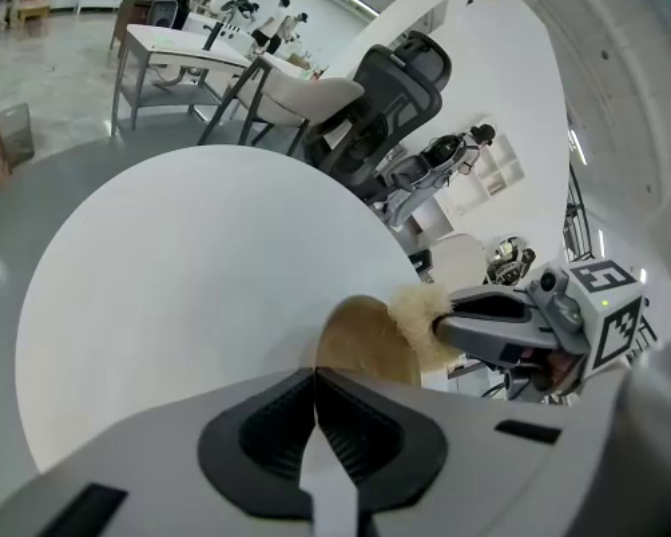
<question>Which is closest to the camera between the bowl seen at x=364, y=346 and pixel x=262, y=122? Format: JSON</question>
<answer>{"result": "bowl seen at x=364, y=346"}</answer>
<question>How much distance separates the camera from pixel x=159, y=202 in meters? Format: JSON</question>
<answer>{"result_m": 0.120}</answer>
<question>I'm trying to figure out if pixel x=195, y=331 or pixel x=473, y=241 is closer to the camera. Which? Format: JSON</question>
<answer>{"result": "pixel x=195, y=331"}</answer>
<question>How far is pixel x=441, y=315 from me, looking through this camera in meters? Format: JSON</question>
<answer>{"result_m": 0.162}</answer>
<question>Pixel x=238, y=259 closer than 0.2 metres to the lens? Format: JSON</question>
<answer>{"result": true}</answer>
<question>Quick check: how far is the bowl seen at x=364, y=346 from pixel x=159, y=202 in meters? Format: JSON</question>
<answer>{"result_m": 0.204}</answer>
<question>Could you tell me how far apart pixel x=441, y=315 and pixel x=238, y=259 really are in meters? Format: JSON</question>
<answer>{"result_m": 0.177}</answer>
